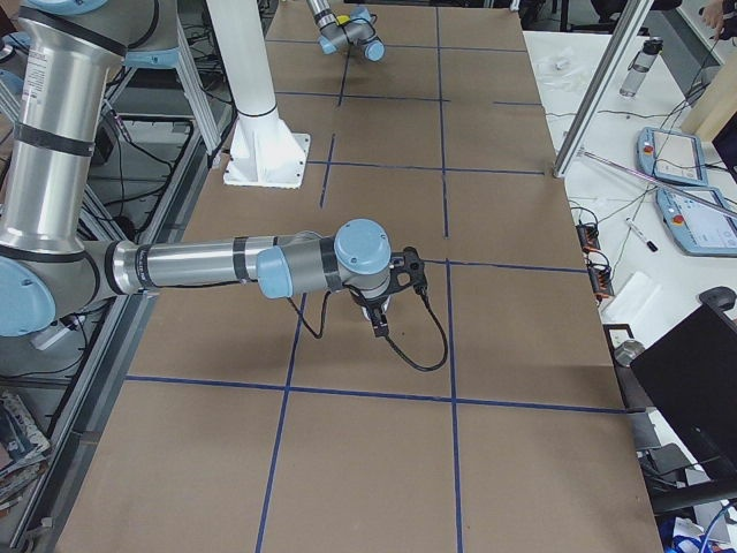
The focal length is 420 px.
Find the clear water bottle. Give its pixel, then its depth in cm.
(643, 61), 181.1 cm
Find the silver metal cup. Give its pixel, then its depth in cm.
(628, 350), 109.9 cm
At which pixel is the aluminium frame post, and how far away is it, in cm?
(632, 20), 101.6 cm
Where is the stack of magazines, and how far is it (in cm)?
(23, 447), 152.0 cm
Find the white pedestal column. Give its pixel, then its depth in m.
(263, 151), 1.370 m
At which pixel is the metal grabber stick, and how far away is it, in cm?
(614, 165), 163.1 cm
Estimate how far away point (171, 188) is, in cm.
243.6
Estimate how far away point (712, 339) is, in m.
0.76
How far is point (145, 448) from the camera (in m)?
0.94
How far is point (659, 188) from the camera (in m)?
1.52
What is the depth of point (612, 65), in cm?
110.5
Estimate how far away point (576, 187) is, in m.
1.57
